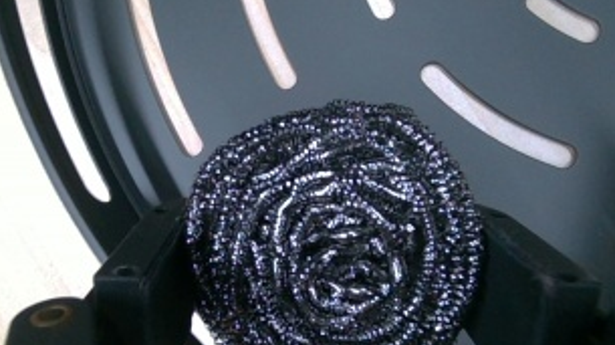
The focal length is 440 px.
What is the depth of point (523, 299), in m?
0.068
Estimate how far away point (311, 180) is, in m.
0.066
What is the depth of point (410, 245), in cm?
6.5
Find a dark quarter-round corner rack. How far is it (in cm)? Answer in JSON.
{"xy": [575, 89], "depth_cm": 14.1}
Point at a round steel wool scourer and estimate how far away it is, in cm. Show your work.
Position in the image: (335, 220)
Endpoints: (196, 272), (481, 229)
Apparent size = √((481 - 196)² + (272 - 229)²) = 288 px
Physical size ≈ 4.6 cm
Depth = focal length · physical size / apparent size = 440 · 4.6 / 288 = 7.0 cm
